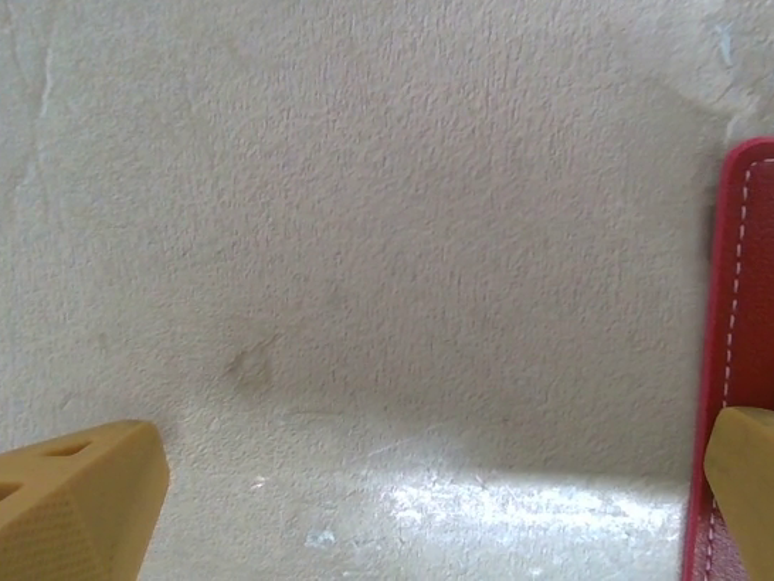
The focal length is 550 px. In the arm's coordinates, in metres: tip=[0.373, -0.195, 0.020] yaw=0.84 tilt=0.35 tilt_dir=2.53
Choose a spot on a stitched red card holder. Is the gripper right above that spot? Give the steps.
Stitched red card holder: at (767, 173)
Spot straight below the gripper: (432, 426)
Gap right in the image ≈ 0.052 m
Gap up in the image ≈ 0.045 m
Image right, in the arm's axes = (cos(yaw), sin(yaw)) = (cos(0.84), sin(0.84)) = (0.667, 0.745)
Image up, in the arm's axes = (-sin(yaw), cos(yaw)) = (-0.745, 0.667)
Move = gap right * image right + gap up * image up = 0.052 * (0.667, 0.745) + 0.045 * (-0.745, 0.667) = (0.001, 0.069) m
New position = tip + move = (0.373, -0.195) + (0.001, 0.069) = (0.374, -0.126) m
Length of the move = sqrt(0.001^2 + 0.069^2) = 0.069 m
Lined up (within 0.02 m)? 0.069 >= 0.02, so no
